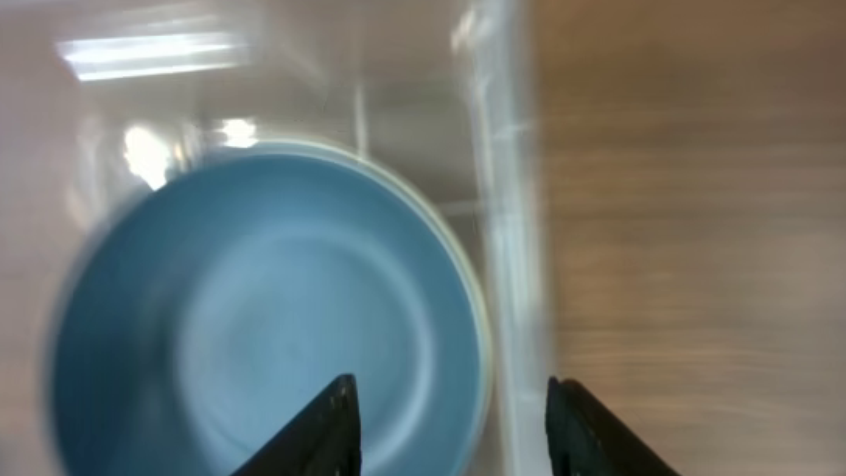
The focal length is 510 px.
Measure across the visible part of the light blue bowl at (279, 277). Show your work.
Physical size ≈ 19.3 cm
Edges: (62, 321), (484, 321)
Apparent size = 484 - 62 = 422 px
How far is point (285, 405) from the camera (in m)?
0.265
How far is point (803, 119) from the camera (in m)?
0.261
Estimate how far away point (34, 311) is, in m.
0.300
